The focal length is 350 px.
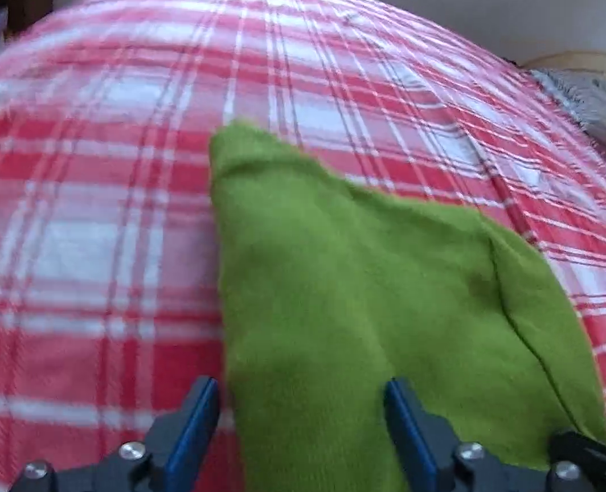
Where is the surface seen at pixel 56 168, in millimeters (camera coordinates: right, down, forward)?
(-160, -57, 184)

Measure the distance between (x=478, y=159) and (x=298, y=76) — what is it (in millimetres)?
224

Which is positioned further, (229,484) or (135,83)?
(135,83)

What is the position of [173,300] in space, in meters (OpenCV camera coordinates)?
(-0.061, 0.025, 0.154)

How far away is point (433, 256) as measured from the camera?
179 millimetres

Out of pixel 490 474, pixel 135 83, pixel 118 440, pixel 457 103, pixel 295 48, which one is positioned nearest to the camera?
pixel 490 474

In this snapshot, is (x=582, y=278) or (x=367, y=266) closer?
(x=367, y=266)

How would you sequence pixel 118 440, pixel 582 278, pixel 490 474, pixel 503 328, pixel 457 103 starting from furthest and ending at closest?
pixel 457 103, pixel 582 278, pixel 503 328, pixel 118 440, pixel 490 474

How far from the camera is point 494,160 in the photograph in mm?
399

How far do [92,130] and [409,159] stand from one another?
274mm

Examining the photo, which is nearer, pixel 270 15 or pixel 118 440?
pixel 118 440

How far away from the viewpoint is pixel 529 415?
0.133m

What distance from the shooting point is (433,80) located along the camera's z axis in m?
0.518

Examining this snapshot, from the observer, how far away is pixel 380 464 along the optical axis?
0.093 meters

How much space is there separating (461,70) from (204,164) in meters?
0.708

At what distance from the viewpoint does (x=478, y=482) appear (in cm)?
5.9

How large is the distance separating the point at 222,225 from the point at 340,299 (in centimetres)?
6.0

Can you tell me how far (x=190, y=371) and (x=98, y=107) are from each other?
227 mm

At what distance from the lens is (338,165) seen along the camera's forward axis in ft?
0.893

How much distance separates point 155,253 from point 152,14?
17.64 inches

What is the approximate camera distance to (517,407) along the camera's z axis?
0.135 m

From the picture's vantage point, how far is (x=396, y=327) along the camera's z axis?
0.147m

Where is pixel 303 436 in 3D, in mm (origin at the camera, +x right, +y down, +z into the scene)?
(0, 56, 93)
